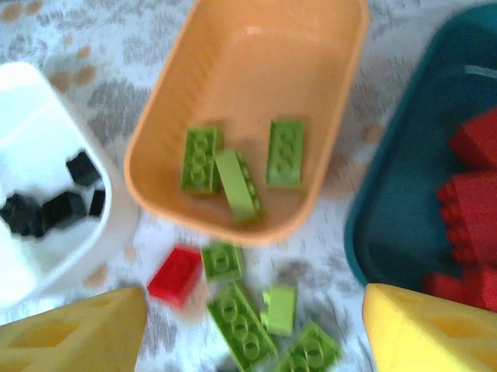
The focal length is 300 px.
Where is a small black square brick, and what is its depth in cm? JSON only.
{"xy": [63, 211], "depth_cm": 30.1}
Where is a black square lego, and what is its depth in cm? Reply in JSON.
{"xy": [83, 172], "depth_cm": 31.3}
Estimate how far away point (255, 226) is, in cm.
27.5
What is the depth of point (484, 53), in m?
0.257
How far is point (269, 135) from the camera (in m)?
0.286
